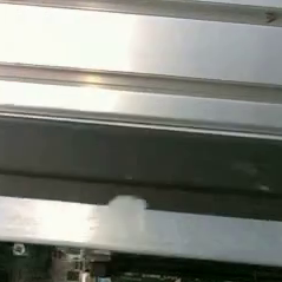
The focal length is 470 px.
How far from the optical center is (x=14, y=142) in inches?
2.78

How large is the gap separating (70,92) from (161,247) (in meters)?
0.188

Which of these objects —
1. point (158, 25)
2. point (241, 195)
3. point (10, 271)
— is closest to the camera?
point (241, 195)

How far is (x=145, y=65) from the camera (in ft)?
0.803

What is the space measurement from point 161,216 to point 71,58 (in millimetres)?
192

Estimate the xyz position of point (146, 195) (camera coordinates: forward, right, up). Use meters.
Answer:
(0.069, 0.001, -0.008)

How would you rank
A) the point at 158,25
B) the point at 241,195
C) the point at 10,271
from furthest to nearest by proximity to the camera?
the point at 158,25
the point at 10,271
the point at 241,195

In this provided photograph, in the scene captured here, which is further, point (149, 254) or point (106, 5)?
point (106, 5)

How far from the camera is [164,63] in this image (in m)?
0.244

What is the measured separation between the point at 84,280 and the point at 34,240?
0.516ft

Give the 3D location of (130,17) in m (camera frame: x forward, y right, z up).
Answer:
(0.247, -0.005, 0.064)

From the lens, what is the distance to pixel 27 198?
7.2 centimetres

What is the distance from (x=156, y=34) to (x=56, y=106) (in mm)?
63

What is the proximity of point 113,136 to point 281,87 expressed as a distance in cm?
18.7

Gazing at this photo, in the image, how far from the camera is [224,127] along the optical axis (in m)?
0.239

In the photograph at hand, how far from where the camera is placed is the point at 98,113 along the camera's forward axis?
246mm

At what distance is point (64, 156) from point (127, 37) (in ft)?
0.610

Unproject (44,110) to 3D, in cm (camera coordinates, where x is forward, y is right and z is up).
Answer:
(24.9, -4.8, 1.5)

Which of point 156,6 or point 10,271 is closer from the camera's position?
point 10,271

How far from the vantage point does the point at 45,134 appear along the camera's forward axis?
70mm

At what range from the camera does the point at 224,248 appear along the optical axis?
0.068 metres

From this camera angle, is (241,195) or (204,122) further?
(204,122)

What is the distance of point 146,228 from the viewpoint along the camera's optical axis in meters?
0.069
